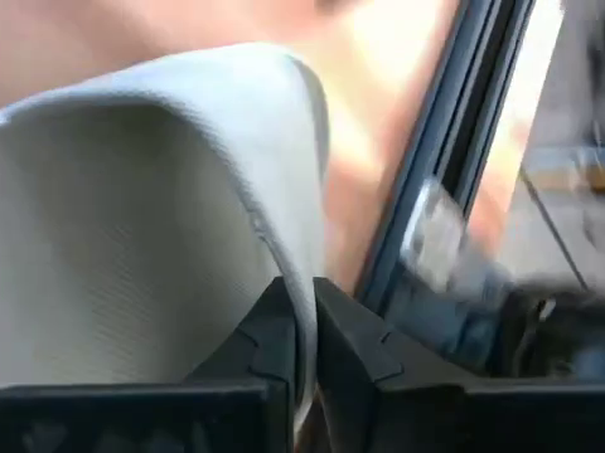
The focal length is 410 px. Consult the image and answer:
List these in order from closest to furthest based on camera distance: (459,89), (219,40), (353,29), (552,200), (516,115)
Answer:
(219,40) → (353,29) → (459,89) → (516,115) → (552,200)

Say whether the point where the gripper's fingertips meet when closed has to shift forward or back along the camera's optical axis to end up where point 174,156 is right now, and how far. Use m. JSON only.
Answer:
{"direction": "forward", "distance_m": 0.035}

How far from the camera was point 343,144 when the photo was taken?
23.9 centimetres

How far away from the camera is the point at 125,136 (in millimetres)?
137

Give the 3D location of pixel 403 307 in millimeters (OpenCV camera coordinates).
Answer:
(52, 42, 218)

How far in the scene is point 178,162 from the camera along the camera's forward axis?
145 millimetres

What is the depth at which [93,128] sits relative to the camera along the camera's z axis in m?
0.132

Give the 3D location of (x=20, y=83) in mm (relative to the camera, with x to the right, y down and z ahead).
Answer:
(-91, -46, 125)

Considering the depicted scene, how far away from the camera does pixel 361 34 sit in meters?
0.242

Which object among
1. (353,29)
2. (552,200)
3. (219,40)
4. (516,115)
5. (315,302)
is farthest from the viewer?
(552,200)

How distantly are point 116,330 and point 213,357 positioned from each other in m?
0.098

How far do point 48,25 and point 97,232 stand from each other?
2.78 inches

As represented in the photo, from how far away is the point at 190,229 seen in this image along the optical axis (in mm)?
150

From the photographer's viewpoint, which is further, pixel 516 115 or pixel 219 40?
pixel 516 115

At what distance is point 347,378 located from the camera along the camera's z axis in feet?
0.241

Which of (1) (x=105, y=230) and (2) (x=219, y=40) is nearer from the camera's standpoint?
(1) (x=105, y=230)

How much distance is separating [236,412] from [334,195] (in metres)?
0.207

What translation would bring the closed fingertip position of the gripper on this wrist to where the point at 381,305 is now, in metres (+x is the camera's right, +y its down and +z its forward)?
(0.040, 0.024, 0.116)

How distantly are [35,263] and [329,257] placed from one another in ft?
0.492

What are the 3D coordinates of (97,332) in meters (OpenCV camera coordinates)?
(-0.073, 0.038, 0.141)

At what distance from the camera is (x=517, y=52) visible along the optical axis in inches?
14.14

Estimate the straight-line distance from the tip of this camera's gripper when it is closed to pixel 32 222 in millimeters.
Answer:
94

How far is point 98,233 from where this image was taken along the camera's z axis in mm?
138

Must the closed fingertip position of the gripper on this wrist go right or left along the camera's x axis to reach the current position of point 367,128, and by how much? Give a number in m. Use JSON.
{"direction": "right", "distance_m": 0.037}

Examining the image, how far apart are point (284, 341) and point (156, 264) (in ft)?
0.305

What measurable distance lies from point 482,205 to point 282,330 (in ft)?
1.126
